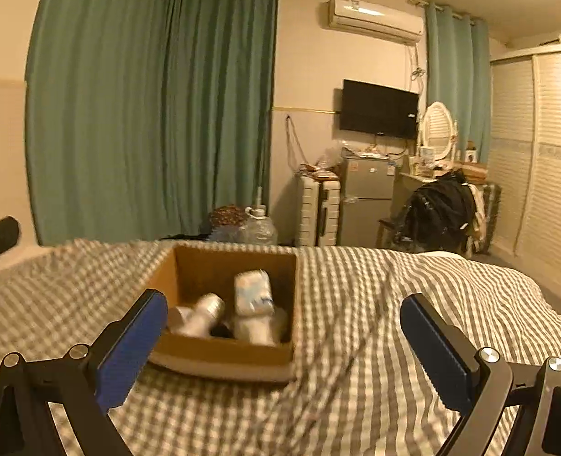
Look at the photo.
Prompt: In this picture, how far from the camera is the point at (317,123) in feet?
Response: I'd estimate 7.3 ft.

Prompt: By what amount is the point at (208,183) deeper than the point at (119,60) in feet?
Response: 3.9 ft.

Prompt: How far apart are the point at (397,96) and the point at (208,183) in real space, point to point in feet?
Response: Looks like 6.0 ft.

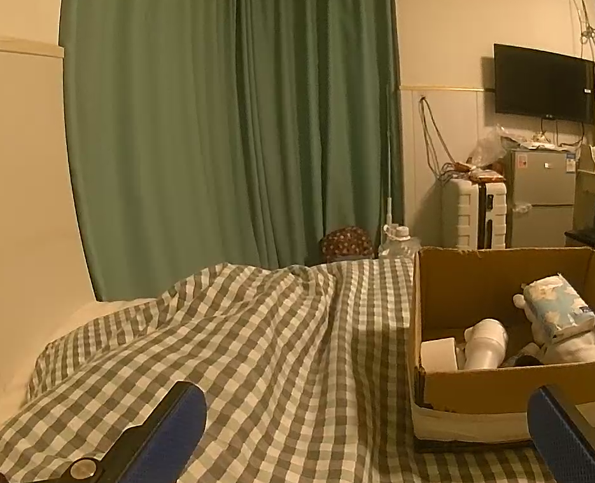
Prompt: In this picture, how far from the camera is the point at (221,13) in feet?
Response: I'd estimate 6.2 ft.

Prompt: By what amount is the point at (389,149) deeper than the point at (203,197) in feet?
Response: 2.3 ft.

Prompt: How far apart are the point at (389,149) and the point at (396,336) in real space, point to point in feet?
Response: Looks like 6.6 ft.

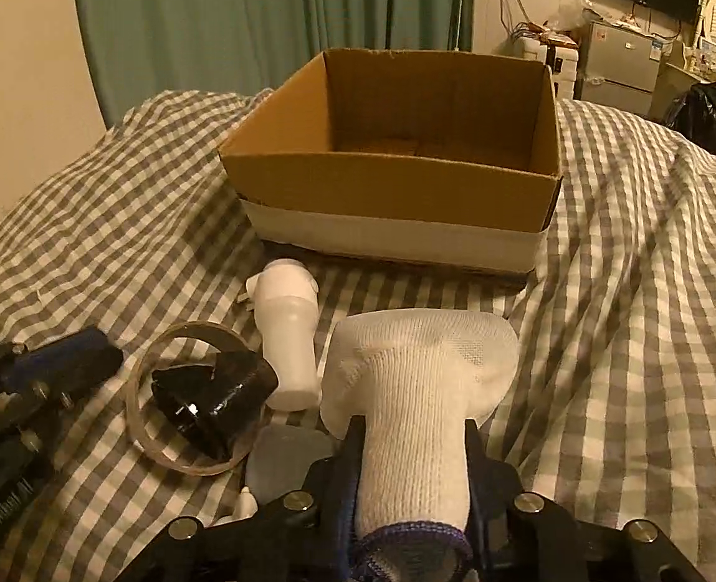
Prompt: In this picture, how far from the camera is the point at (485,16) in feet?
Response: I'd estimate 5.4 ft.

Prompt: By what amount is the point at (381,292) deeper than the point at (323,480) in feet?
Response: 0.6 ft.

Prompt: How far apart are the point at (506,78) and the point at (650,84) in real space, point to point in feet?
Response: Looks like 6.0 ft.

